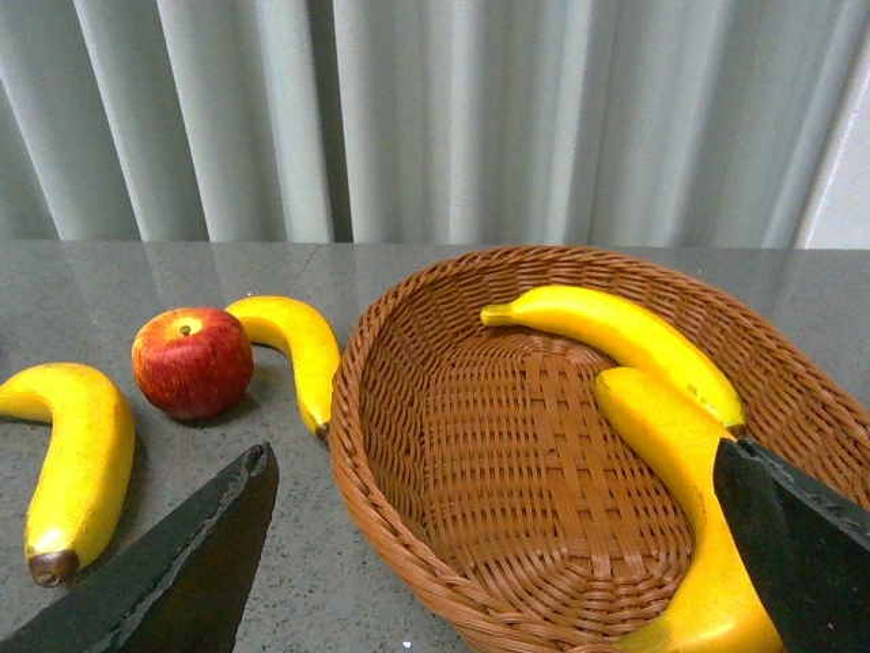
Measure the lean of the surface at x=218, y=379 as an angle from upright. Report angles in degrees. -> 6 deg
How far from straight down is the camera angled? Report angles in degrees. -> 61 deg
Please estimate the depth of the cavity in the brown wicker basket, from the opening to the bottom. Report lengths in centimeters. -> 6 centimetres
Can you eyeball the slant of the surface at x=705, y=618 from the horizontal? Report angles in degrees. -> 24 deg
